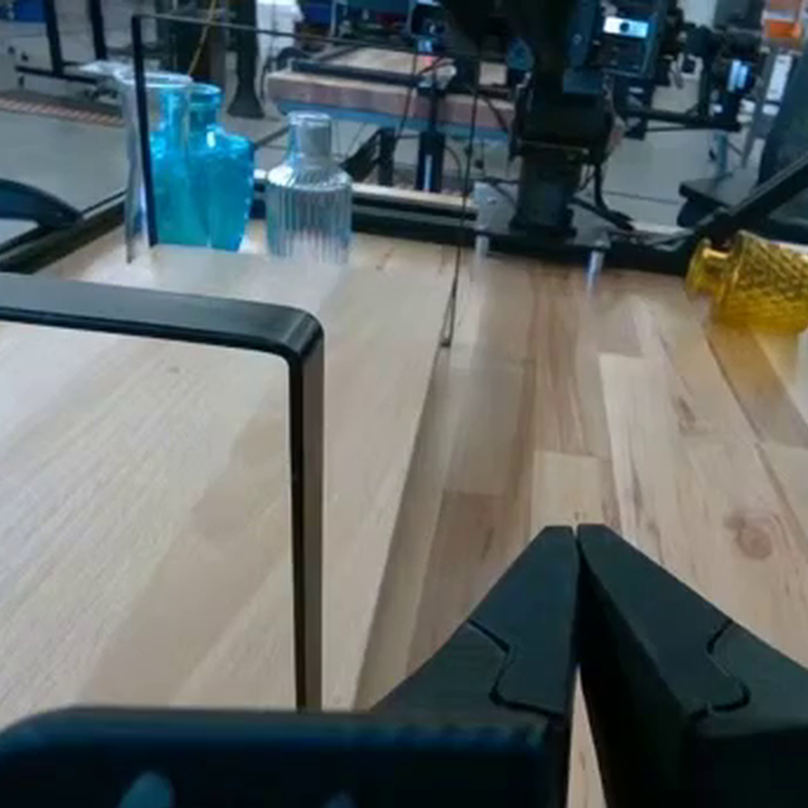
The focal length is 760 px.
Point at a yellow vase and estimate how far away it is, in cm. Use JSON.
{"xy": [766, 280], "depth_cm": 60.9}
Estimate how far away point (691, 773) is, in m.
0.059
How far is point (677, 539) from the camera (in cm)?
36.6
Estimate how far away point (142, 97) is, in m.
0.463
